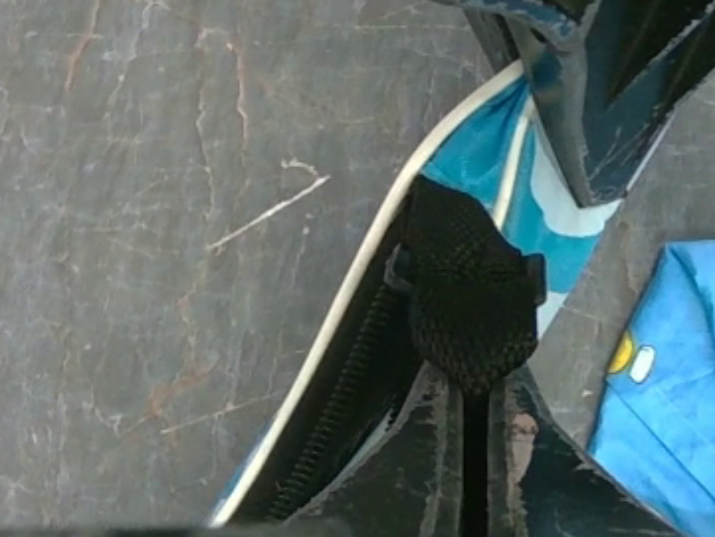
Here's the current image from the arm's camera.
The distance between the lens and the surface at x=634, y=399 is 0.35 meters.
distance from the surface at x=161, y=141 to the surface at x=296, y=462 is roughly 0.31 meters
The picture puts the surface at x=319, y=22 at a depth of 0.43 meters.
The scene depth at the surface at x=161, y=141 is 0.44 meters.
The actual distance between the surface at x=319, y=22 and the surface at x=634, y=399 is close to 0.23 meters.
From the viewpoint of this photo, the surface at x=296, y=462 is 0.16 meters away.
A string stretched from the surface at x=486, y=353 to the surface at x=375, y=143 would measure 0.30 meters.
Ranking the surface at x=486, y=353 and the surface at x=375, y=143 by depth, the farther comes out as the surface at x=375, y=143.
